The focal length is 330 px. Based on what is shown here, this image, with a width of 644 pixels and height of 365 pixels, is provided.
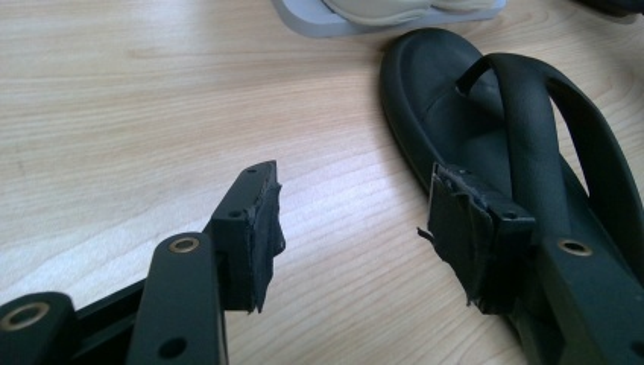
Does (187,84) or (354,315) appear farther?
(187,84)

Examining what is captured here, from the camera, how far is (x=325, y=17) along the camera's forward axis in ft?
0.758

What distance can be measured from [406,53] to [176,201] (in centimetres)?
17.5

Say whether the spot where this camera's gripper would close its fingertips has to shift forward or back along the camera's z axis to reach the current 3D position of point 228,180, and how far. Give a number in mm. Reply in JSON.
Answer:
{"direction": "forward", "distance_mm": 59}

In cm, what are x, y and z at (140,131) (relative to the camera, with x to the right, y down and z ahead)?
(-9.2, -2.6, 16.6)

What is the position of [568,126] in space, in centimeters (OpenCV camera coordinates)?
(16.1, -3.6, 21.3)

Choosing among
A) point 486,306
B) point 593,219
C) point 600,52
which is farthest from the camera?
point 600,52

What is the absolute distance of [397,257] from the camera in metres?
0.182

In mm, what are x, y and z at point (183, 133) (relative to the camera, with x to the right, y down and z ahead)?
(-73, -26, 173)

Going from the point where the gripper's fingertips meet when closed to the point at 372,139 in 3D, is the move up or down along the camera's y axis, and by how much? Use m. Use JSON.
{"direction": "up", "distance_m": 0.030}

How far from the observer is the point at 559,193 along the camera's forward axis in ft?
0.548

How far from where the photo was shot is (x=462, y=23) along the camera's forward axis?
30.4 cm

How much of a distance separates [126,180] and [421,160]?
0.513ft

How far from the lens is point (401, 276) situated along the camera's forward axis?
7.04 inches

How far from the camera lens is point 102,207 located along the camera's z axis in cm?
14.7

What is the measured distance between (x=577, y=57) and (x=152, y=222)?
16.93 inches

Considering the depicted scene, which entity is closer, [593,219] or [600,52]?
[593,219]

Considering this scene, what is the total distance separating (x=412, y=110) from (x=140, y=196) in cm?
15.9

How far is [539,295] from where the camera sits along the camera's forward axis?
0.069m

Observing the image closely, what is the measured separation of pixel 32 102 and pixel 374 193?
0.179 m

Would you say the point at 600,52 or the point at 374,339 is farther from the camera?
the point at 600,52

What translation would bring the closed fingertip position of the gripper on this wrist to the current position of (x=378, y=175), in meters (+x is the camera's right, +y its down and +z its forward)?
(0.025, -0.006, 0.090)

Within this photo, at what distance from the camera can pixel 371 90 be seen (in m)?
0.230

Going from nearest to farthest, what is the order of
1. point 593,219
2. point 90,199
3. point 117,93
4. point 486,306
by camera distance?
point 486,306 → point 90,199 → point 117,93 → point 593,219

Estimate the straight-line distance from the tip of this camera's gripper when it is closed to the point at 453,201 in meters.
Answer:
0.033

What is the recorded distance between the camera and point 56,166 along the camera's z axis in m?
0.147

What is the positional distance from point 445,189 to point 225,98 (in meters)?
0.142
